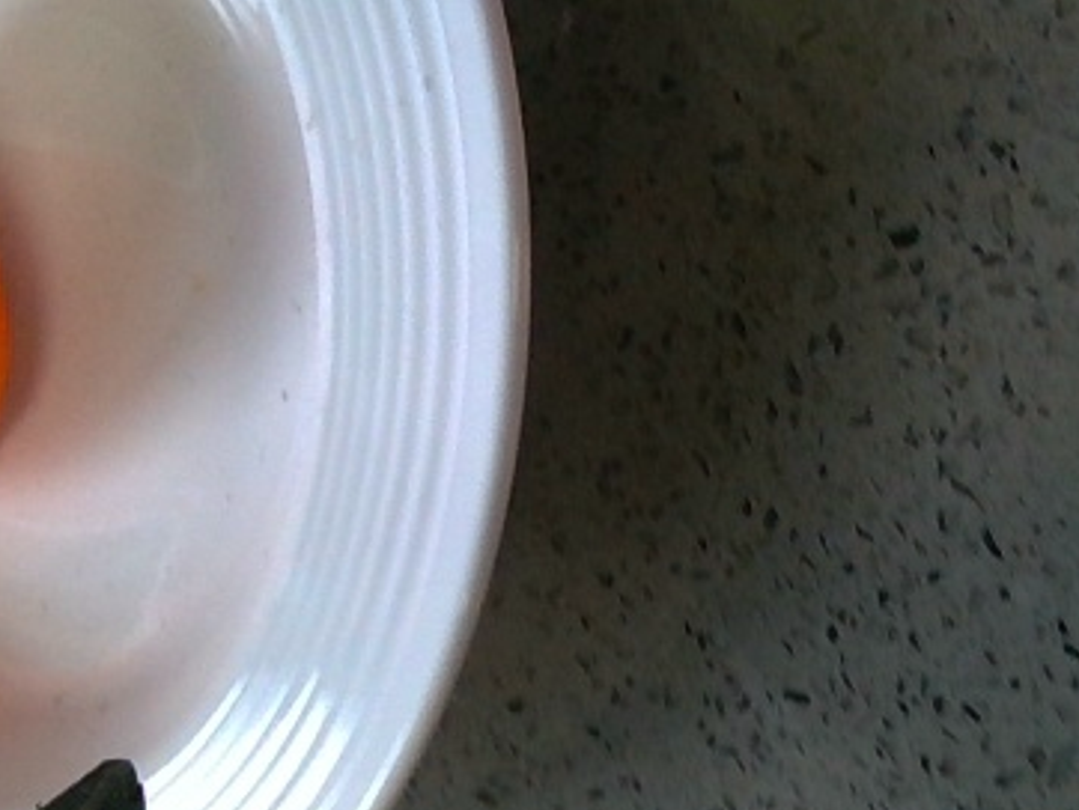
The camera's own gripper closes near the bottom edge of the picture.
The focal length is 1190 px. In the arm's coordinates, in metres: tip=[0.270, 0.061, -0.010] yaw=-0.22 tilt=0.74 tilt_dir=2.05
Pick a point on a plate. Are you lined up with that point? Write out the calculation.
Plate: at (198, 43)
Going straight down, the gripper lands at: (825, 724)
Offset right in the image ≈ -0.088 m
Offset up in the image ≈ 0.094 m
Image right, in the arm's axes = (cos(yaw), sin(yaw)) = (cos(-0.22), sin(-0.22)) = (0.976, -0.218)
Image up, in the arm's axes = (-sin(yaw), cos(yaw)) = (0.218, 0.976)
Move = offset right * image right + offset up * image up = -0.088 * (0.976, -0.218) + 0.094 * (0.218, 0.976) = (-0.065, 0.111) m
Target = tip + move = (0.270, 0.061) + (-0.065, 0.111) = (0.205, 0.172) m
Length of the move = sqrt((-0.065)^2 + 0.111^2) = 0.129 m
Lined up (within 0.02 m)? 0.129 >= 0.02, so no
